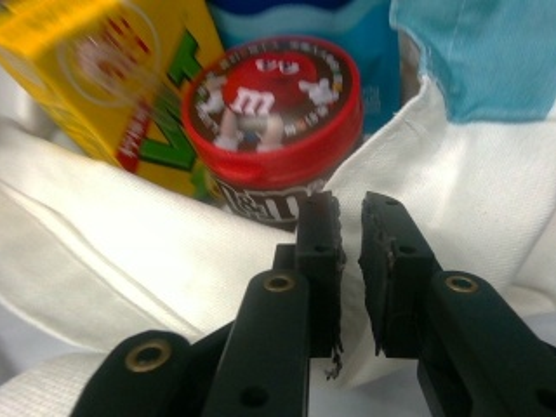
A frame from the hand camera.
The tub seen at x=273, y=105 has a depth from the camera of 12.8 cm.
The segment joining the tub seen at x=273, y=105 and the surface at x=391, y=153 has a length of 4.9 cm.
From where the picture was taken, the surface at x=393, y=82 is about 17.7 cm away.
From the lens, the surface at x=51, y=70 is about 12.1 cm away.
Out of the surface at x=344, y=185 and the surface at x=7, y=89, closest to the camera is the surface at x=344, y=185.
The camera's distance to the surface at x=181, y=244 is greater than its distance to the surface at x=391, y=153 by 3.4 cm.
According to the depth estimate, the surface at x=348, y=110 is 12.3 cm from the camera.
